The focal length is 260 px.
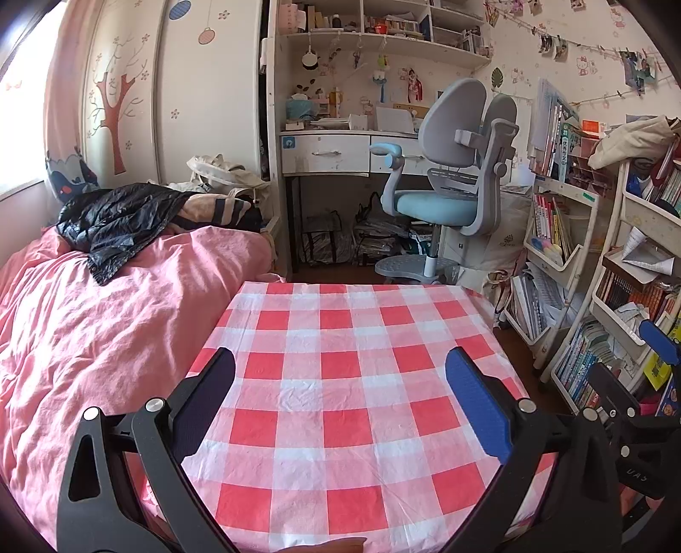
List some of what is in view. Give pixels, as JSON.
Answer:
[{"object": "pink bed", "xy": [85, 340]}, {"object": "crumpled black plastic bag", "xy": [115, 221]}]

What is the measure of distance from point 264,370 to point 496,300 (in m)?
1.013

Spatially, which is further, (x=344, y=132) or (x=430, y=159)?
(x=344, y=132)

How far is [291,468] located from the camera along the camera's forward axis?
0.741 feet

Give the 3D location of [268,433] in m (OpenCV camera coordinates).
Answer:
(-0.084, 0.186, 0.264)

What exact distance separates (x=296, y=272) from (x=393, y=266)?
0.613 meters

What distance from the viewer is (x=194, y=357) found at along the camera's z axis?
363mm

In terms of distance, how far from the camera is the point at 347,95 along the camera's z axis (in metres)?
1.376

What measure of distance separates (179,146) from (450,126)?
1.183m

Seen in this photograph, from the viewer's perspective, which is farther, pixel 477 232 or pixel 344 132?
pixel 344 132

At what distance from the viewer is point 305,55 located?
1.038 m

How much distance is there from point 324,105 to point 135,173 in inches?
44.46

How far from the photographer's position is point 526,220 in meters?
0.829

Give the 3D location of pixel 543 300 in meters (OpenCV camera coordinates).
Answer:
(0.767, 0.088, 0.763)

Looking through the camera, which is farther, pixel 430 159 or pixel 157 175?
pixel 157 175

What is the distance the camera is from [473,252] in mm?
1056

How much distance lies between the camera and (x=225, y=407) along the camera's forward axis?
0.950 ft

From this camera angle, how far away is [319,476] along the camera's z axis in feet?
0.717
